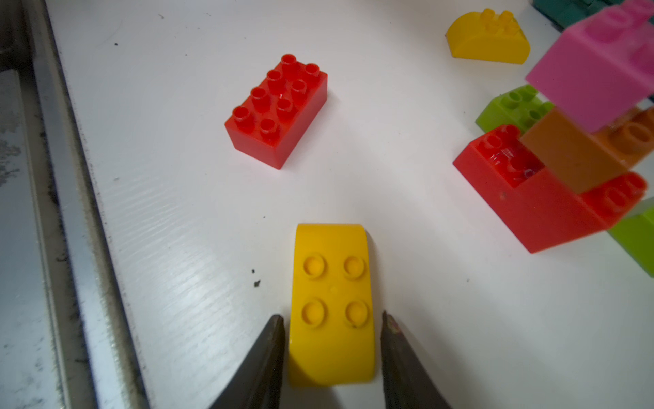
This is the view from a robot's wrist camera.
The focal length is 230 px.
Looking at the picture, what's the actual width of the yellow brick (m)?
0.031 m
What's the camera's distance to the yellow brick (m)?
0.090 m
